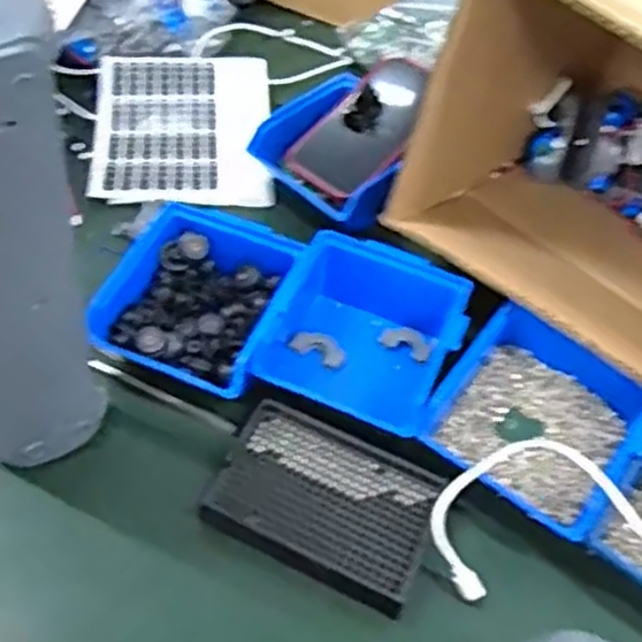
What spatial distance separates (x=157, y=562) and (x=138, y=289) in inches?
7.61

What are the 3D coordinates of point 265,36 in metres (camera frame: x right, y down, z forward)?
(-0.060, -0.307, 0.898)

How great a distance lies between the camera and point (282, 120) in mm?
733

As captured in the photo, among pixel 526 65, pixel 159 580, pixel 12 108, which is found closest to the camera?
pixel 12 108

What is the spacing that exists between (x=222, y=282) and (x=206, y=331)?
4.1cm

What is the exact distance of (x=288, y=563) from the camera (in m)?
0.538

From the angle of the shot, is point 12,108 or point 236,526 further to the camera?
point 236,526

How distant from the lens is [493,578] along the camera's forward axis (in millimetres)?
549

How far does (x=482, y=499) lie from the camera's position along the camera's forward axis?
58.3 centimetres

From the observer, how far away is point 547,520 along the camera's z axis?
54.0 centimetres

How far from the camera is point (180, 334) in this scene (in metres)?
0.630

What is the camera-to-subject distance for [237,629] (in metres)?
0.512

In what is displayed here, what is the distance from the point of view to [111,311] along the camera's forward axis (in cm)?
60.0

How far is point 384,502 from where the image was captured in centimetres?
56.6

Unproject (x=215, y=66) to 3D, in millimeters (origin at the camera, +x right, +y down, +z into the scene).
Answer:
(-107, -259, 846)

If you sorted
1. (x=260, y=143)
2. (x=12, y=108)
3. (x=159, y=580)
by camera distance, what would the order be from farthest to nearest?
(x=260, y=143), (x=159, y=580), (x=12, y=108)

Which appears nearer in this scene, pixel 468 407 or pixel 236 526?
pixel 236 526

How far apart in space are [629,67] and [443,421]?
0.402m

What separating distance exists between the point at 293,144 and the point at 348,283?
15.5cm

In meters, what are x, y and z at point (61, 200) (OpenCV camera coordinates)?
(-0.136, -0.063, 0.437)

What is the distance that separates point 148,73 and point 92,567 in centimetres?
50.1

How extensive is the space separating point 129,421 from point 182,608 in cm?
13.3

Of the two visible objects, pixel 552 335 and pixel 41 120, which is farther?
pixel 552 335
